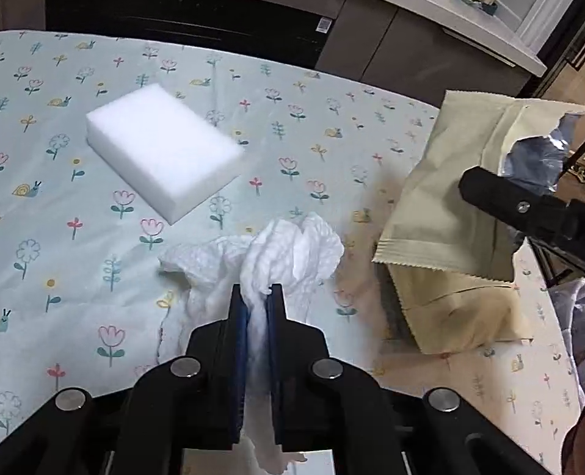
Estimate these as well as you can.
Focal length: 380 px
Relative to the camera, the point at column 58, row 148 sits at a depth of 23.8 centimetres.
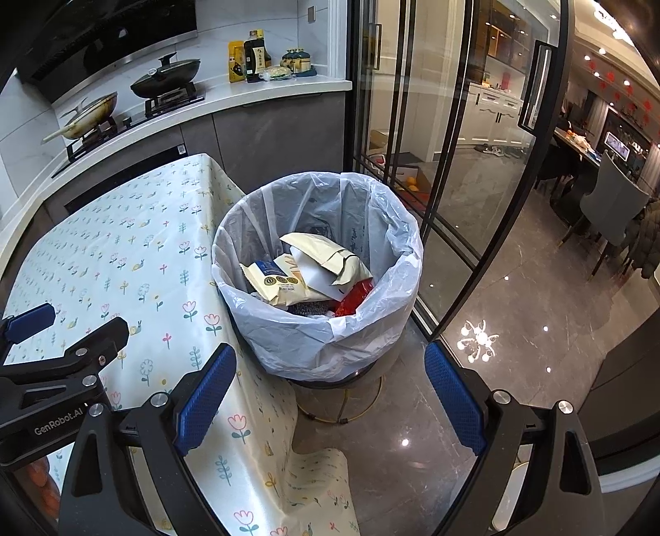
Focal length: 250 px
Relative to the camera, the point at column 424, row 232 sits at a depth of 82.8 centimetres.
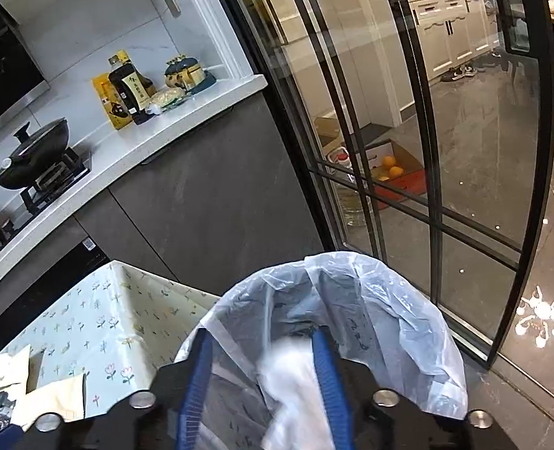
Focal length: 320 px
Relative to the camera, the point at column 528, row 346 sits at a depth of 74.4 centimetres.
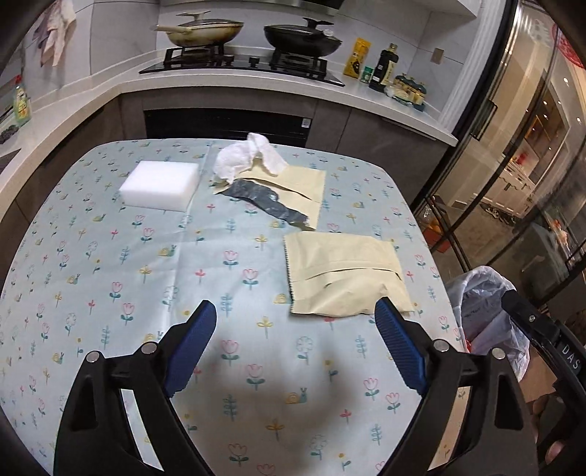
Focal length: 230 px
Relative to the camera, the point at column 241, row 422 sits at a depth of 13.5 centimetres.
